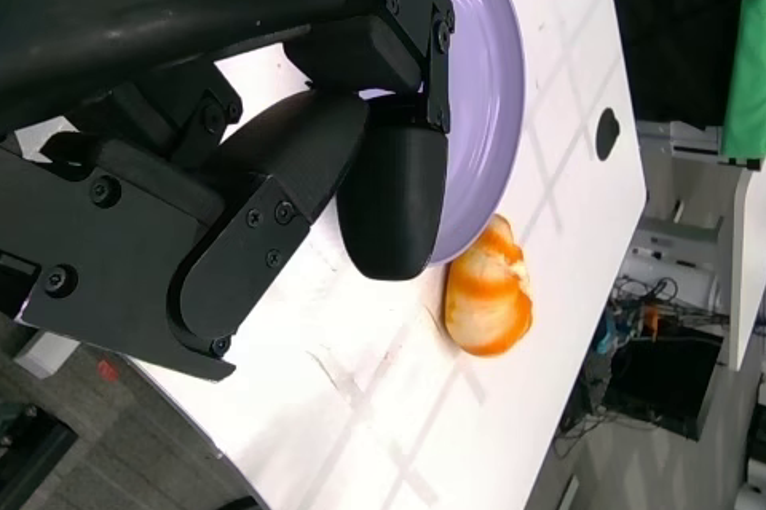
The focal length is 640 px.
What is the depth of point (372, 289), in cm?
41.2
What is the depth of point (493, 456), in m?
0.60
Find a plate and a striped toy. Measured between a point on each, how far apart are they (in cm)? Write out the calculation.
Plate: at (487, 96), depth ≈ 47.6 cm
Striped toy: at (487, 294), depth ≈ 46.3 cm
Offset across the image ≈ 14.6 cm
Depth offset = 47.6 − 46.3 = 1.3 cm
Total distance = √(offset across the image² + depth offset²) = √(14.6² + 1.3²) = 14.7 cm
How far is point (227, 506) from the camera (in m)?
1.33
